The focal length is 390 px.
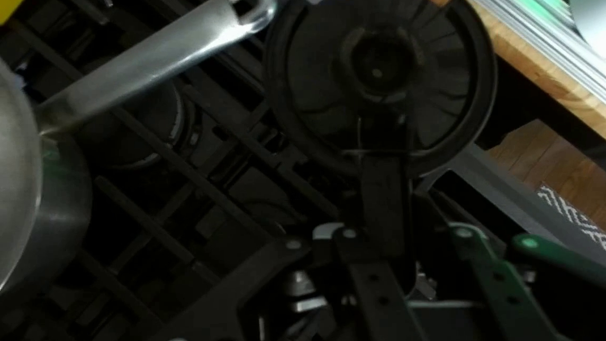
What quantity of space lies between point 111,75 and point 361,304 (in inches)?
8.18

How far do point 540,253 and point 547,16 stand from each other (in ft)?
1.518

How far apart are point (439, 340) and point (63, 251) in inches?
10.66

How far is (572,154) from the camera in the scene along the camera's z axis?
145.9cm

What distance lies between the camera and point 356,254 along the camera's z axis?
0.365 feet

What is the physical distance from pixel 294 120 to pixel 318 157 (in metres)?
0.020

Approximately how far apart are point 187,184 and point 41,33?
0.626 feet

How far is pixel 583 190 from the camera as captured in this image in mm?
1436

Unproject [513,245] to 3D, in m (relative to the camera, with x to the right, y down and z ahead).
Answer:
(0.065, 0.023, 0.119)

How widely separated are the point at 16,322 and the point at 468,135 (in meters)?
0.362

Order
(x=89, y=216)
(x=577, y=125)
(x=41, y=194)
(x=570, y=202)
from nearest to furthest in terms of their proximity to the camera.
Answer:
(x=41, y=194) → (x=89, y=216) → (x=577, y=125) → (x=570, y=202)

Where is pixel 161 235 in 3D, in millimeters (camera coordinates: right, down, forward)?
(-111, 51, 309)

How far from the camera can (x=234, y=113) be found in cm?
38.9

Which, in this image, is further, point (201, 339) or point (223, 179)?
point (223, 179)

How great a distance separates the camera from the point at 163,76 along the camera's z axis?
0.233 meters

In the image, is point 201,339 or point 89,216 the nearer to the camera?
point 201,339

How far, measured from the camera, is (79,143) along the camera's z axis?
36.4cm

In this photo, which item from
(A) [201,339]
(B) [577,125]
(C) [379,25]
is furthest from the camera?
(B) [577,125]

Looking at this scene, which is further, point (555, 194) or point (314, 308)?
point (555, 194)

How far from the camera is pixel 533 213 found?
0.326 m

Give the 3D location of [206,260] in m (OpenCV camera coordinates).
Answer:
(-0.085, 0.079, 0.343)

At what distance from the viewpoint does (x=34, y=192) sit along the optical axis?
20.7 centimetres

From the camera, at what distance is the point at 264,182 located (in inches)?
14.66
